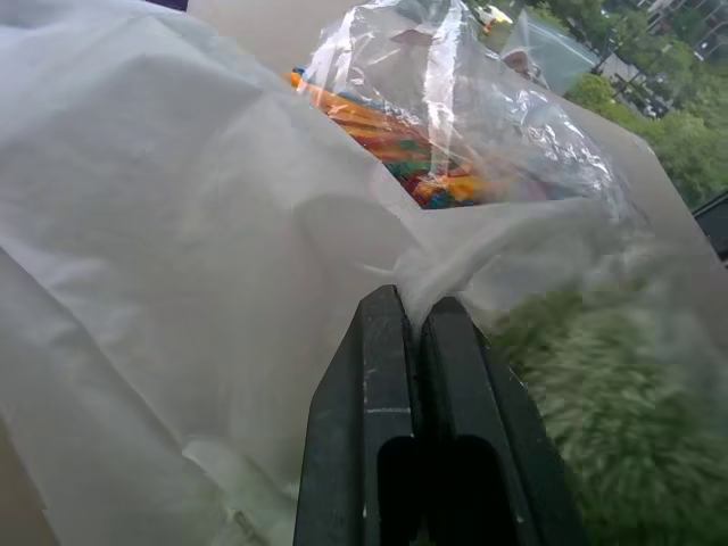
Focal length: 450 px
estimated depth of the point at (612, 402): 82 mm
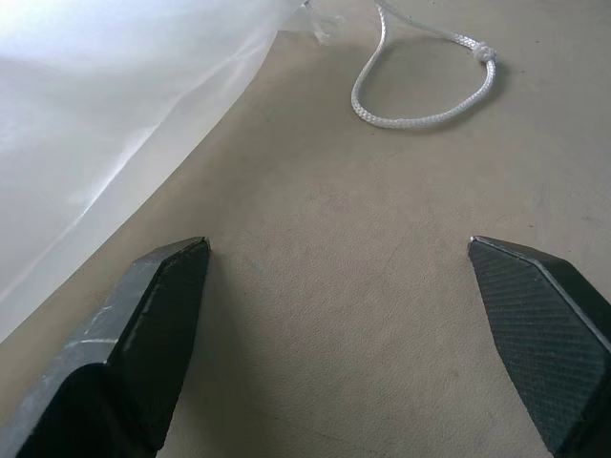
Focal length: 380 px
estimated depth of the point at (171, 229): 112 mm
